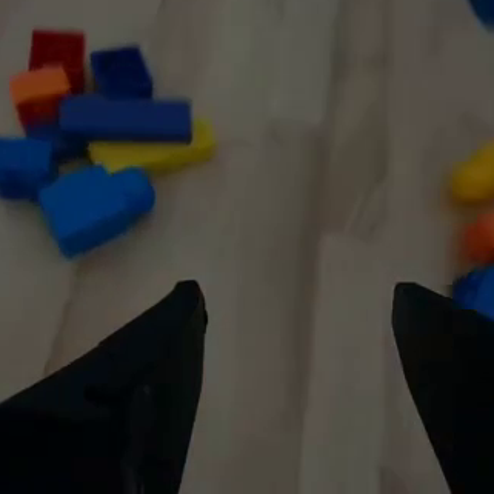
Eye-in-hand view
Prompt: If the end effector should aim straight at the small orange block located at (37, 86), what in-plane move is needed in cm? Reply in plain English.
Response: Correction is 13.9 cm to the left and 3.1 cm up.

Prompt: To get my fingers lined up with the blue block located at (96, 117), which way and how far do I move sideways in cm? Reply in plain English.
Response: Roughly 10.6 cm to the left.

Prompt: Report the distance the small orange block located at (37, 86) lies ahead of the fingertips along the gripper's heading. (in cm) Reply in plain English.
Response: The small orange block located at (37, 86) is 19.9 cm ahead.

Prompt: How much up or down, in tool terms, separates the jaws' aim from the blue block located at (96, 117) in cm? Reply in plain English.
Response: 1.3 cm up in the tool frame.

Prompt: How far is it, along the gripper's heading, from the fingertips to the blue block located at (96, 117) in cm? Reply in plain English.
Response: Around 19.8 cm forward.

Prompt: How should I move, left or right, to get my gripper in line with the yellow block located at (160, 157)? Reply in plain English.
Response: Left, judging by the image.

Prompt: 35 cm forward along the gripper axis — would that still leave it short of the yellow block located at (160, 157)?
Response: No.

